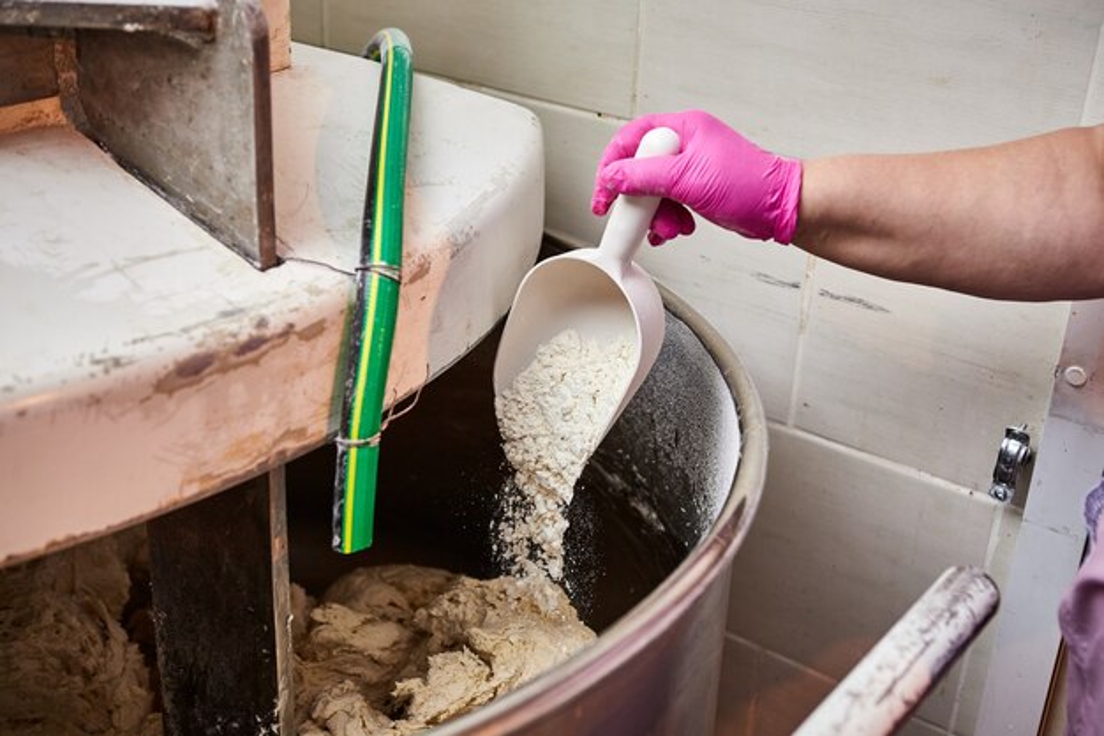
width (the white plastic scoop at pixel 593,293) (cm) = 11.5
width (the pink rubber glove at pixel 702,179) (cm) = 9.0
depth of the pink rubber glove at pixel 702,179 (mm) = 1426
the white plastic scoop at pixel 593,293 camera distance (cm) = 152.9
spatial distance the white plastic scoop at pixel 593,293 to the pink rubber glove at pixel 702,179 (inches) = 6.2
